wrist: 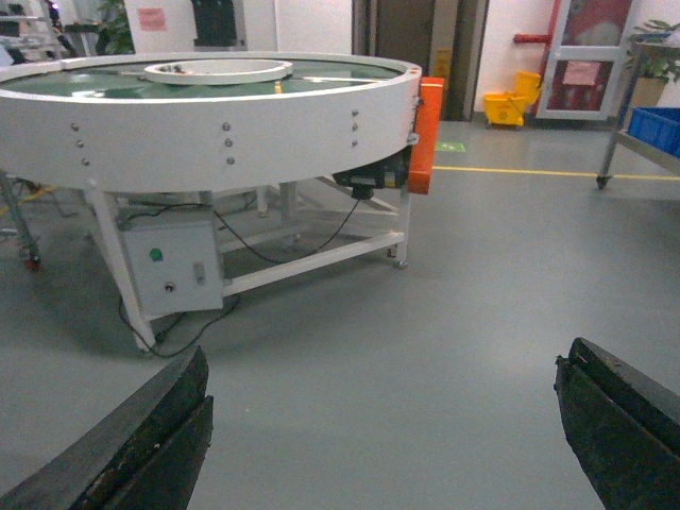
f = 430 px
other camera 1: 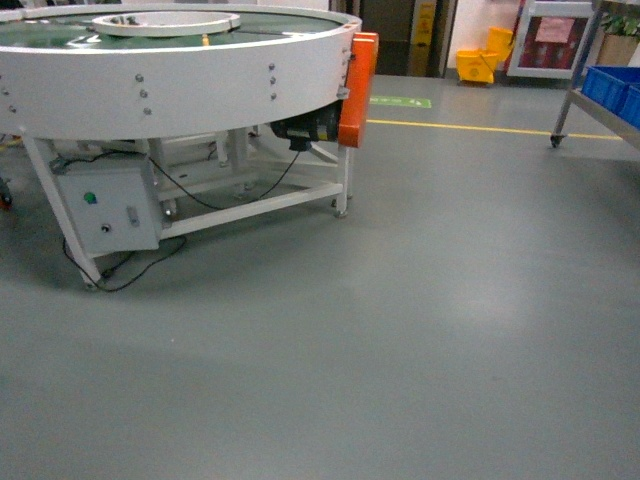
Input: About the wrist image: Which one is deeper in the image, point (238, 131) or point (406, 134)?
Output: point (406, 134)
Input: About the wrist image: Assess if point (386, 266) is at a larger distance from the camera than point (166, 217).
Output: yes
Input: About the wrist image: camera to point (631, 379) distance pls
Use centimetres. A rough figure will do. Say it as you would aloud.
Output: eight centimetres
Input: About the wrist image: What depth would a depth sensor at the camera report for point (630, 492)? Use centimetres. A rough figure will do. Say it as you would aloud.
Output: eight centimetres
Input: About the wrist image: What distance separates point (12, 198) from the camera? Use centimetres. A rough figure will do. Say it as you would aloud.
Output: one hundred eighty-three centimetres
